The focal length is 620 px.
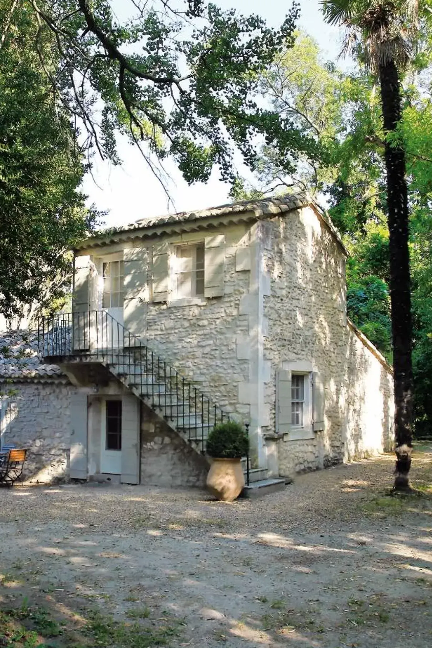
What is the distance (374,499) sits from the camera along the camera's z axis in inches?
411

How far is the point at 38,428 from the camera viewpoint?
14453mm

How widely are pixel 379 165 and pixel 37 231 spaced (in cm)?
893

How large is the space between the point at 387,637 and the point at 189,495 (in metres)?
7.01

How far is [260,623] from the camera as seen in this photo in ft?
16.0

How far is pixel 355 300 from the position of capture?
887 inches

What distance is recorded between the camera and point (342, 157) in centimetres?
1146

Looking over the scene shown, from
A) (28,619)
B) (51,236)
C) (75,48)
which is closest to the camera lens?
(28,619)

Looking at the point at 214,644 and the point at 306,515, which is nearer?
the point at 214,644

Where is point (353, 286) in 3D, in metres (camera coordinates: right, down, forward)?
(4.98, -1.34, 22.90)

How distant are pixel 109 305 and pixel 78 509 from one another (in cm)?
523

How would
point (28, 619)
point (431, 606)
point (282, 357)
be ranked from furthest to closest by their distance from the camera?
point (282, 357) → point (431, 606) → point (28, 619)

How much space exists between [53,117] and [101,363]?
191 inches

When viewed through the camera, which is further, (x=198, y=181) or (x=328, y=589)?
(x=198, y=181)

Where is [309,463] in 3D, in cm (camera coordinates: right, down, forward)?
(205, 307, 1366)

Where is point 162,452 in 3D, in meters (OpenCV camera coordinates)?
(-1.11, 2.66, 12.76)

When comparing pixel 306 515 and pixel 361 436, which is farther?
pixel 361 436

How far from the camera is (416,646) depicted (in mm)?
4515

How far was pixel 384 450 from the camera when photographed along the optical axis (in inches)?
747

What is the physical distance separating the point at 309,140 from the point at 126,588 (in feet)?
19.6

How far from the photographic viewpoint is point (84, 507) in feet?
33.7

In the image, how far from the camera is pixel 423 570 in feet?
21.4

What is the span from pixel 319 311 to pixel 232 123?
709 centimetres
